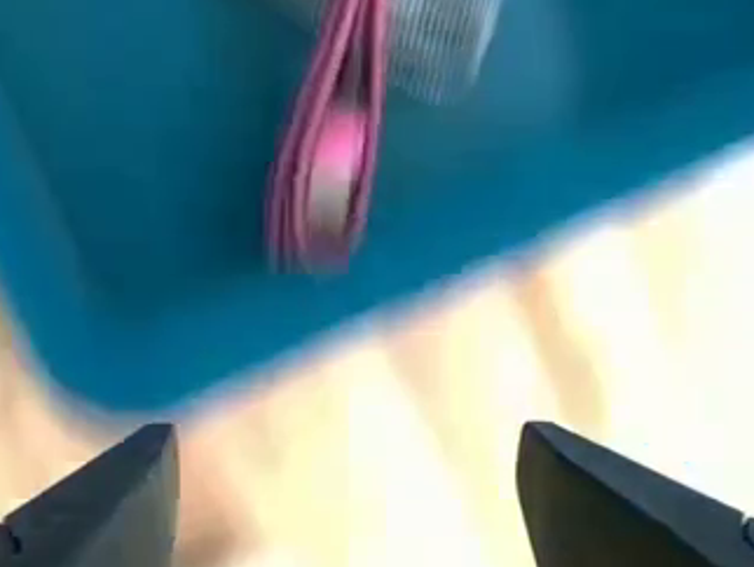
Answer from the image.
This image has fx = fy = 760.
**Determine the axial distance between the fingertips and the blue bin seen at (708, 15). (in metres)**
0.151

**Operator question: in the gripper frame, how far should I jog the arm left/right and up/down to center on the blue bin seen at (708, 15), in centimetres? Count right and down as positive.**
(11.6, -6.3)

